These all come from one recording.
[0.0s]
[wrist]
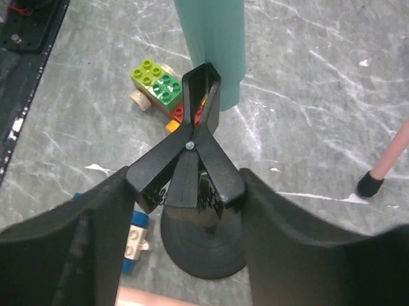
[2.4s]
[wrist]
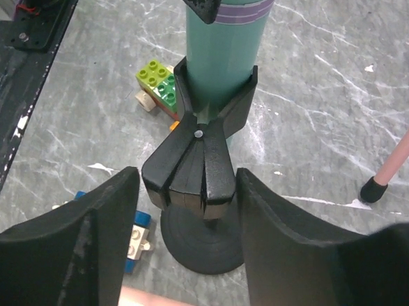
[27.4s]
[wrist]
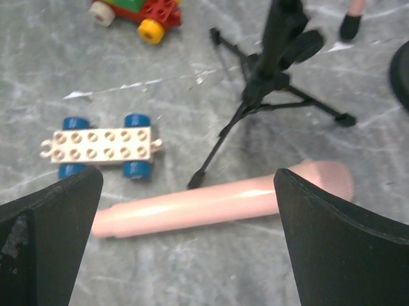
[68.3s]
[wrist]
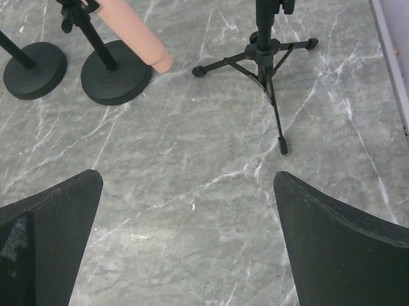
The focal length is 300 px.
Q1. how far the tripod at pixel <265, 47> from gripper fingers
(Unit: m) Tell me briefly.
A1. Looks like 0.238 meters.

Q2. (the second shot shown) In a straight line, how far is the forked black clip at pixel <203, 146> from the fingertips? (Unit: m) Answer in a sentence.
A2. Distance is 0.023 meters.

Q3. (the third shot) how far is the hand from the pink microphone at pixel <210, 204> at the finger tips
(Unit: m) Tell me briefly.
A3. Around 0.127 meters, I'd say.

